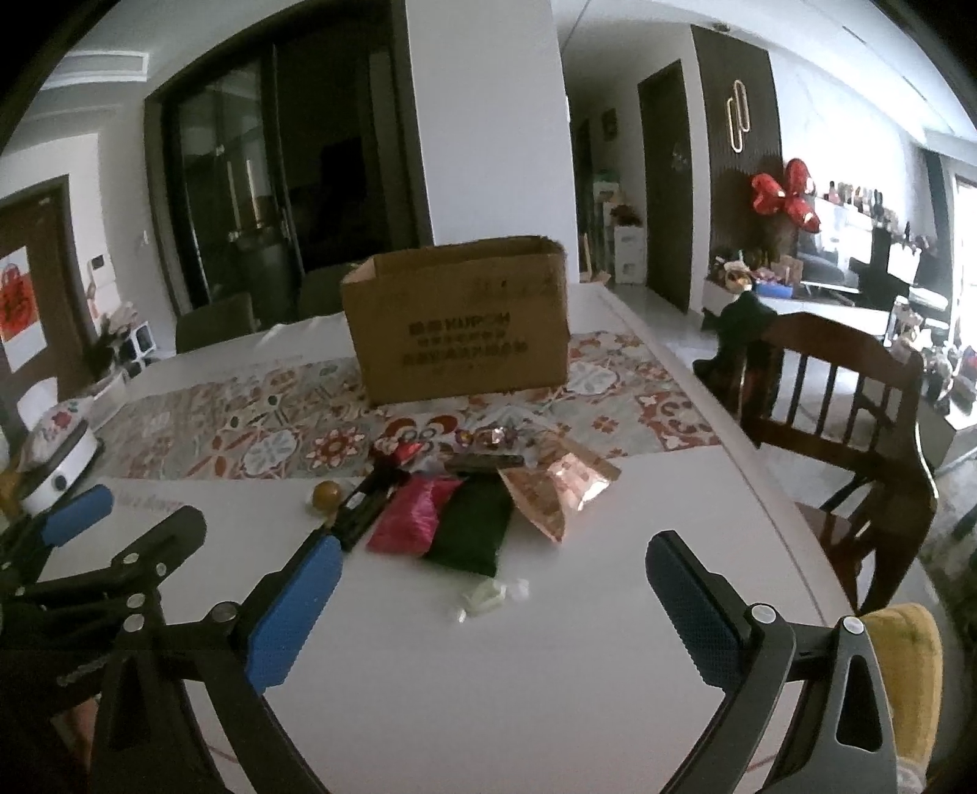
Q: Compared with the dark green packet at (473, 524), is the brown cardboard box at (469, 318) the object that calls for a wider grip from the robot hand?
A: yes
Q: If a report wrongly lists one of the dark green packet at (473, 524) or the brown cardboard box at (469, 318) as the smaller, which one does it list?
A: the brown cardboard box
